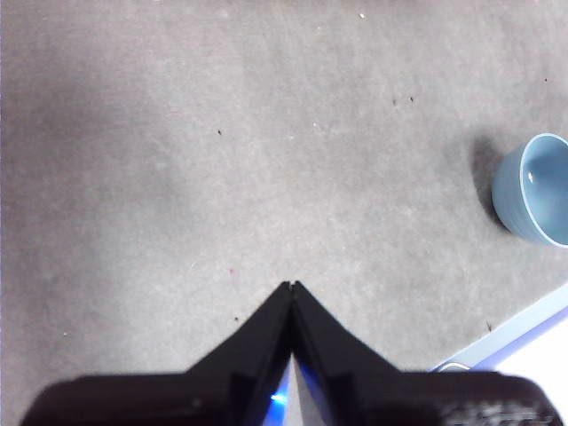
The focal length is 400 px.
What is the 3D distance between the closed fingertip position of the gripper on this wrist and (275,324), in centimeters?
2.5

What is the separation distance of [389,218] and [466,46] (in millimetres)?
246

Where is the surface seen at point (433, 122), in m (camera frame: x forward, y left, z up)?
(0.431, -0.152, 0.097)

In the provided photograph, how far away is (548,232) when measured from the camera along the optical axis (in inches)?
17.25

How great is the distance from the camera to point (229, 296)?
1.006 ft

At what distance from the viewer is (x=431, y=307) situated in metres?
0.388

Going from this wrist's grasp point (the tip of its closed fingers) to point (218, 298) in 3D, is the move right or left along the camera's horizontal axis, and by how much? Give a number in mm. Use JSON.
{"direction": "left", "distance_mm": 55}

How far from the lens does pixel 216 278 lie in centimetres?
30.5

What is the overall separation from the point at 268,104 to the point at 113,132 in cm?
12.8

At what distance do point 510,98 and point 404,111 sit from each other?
17.6 cm

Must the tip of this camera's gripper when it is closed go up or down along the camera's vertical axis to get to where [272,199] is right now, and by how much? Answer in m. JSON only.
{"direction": "up", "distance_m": 0.042}

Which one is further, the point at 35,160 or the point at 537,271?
the point at 537,271

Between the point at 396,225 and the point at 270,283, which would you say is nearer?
the point at 270,283

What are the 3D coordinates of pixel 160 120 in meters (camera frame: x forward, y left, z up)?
(0.307, 0.099, 0.071)

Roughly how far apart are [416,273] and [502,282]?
0.120 m

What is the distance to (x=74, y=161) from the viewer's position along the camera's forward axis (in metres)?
0.277

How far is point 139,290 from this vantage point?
28.1 cm

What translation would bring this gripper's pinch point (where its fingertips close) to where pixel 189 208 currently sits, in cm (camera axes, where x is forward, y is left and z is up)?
(18.2, 7.8, 3.4)

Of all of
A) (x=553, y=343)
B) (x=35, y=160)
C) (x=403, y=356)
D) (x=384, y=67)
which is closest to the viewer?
(x=35, y=160)

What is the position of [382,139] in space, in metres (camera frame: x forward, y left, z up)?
(0.397, -0.091, 0.073)

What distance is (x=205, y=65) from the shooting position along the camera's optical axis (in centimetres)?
33.0

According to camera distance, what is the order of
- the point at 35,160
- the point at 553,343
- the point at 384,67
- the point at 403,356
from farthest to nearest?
the point at 553,343 > the point at 384,67 > the point at 403,356 > the point at 35,160

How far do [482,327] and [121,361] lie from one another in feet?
1.114

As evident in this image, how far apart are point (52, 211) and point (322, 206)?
0.205 metres

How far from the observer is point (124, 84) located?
30.0cm

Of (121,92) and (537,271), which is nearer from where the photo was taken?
(121,92)

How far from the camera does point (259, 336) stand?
9.3cm
